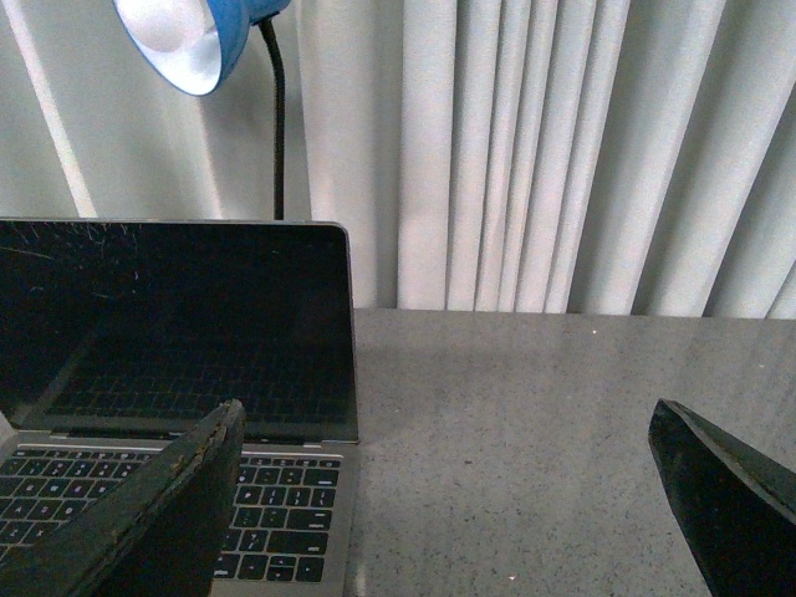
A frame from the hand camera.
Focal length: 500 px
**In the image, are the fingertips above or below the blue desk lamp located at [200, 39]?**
Below.

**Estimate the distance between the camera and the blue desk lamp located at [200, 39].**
Approx. 35.8 cm.

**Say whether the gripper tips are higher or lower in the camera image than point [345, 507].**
Higher.

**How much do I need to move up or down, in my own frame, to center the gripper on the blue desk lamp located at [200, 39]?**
5.8 cm up.

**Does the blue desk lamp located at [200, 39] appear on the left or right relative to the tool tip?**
Left.

